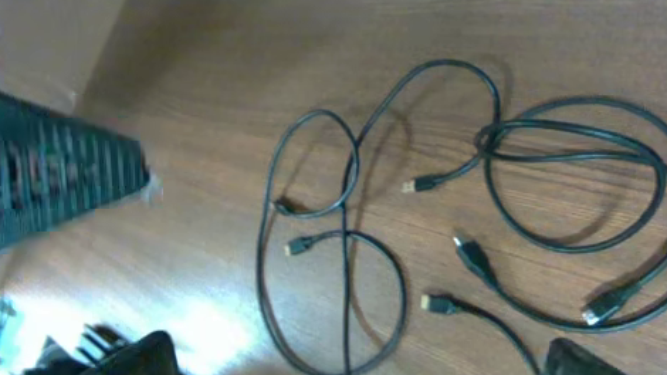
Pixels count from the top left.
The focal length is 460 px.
The surface at (151, 247) is at a depth of 66.5 cm.
Between the surface at (311, 284) and the surface at (525, 235), the one that comes first in depth is the surface at (525, 235).
The estimated depth of the surface at (196, 250) from the camera is 60.7 cm.
For the surface at (324, 156) versus the surface at (528, 50), the deeper object is the surface at (324, 156).
The distance between the camera and the surface at (48, 156) comes out to 14.5 cm.
A straight line from the surface at (525, 235) to the surface at (151, 247) would be 51.0 cm long.
